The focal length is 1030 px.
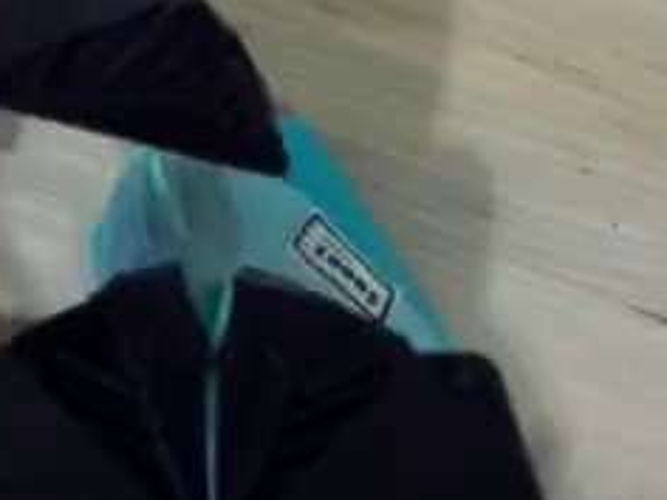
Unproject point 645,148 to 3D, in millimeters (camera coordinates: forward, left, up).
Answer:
(322, -92, 31)

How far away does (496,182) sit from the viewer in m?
0.32

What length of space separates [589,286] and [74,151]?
0.536ft

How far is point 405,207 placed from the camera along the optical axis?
32.1 cm

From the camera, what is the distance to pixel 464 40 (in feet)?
1.02

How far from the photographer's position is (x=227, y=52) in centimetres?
20.0

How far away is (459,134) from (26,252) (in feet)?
0.45

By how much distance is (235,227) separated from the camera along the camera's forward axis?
0.26 m

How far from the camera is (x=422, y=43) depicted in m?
0.31

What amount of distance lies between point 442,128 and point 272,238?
7.6cm

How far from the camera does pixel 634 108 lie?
319 mm

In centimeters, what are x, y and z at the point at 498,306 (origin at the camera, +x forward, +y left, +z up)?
(33.0, -5.0, -1.7)

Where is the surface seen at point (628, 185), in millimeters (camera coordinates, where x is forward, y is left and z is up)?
(324, -87, 20)

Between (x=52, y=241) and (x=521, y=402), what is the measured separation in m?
0.16

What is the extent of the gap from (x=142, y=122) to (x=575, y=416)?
7.80 inches

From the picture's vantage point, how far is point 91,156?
309 mm

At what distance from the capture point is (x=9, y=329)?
320 millimetres

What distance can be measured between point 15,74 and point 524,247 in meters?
0.19
